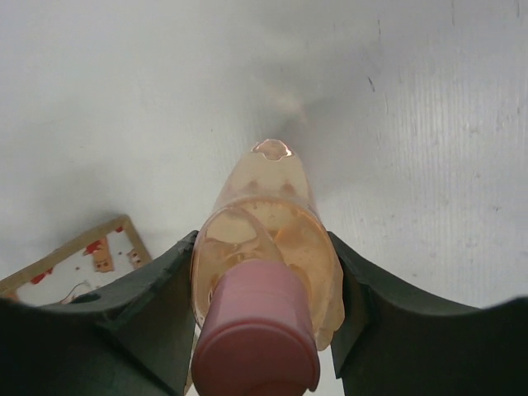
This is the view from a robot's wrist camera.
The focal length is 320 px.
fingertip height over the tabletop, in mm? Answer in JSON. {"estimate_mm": 155}
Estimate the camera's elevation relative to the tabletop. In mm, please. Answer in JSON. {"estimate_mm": 282}
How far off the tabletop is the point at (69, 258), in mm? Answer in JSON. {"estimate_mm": 82}
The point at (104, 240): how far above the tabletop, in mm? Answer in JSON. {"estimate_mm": 37}
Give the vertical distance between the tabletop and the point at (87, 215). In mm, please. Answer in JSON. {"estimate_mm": 0}
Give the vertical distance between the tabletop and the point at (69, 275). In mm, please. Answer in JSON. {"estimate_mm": 92}
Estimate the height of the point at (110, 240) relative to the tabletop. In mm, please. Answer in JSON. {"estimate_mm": 29}
